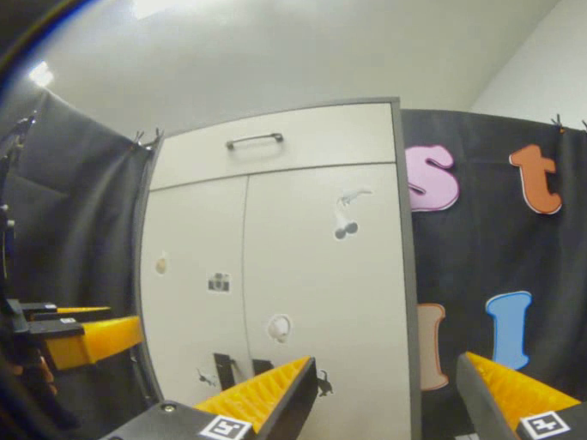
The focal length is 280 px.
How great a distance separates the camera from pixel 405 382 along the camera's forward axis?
316mm

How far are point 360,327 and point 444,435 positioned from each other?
2.185 feet

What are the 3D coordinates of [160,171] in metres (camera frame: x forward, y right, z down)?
(0.580, -0.319, -0.129)

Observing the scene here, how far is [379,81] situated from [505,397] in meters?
2.545

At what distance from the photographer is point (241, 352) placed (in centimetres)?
40.3

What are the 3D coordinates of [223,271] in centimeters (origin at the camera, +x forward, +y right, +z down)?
(45.0, -12.2, 9.3)

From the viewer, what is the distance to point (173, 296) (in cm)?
46.3

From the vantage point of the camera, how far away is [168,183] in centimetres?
55.1

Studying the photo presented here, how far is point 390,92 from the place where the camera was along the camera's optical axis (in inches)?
85.46

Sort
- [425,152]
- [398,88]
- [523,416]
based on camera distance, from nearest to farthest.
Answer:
[523,416], [425,152], [398,88]

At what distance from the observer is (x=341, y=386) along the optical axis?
1.127 ft

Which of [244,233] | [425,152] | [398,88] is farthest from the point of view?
[398,88]

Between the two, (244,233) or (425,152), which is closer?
(244,233)

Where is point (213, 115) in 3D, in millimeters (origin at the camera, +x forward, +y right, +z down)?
(2472, -862, -1140)

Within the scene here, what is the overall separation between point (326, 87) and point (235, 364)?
7.942 ft

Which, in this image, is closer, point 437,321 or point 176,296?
point 176,296

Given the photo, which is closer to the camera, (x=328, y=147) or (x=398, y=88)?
(x=328, y=147)

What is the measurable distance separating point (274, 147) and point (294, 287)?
0.293m

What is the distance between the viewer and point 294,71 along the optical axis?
2005mm

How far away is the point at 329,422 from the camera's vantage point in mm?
331

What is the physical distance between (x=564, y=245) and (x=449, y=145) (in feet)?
1.715

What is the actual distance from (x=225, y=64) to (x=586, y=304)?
2693 mm

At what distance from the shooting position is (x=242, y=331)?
1.350 feet
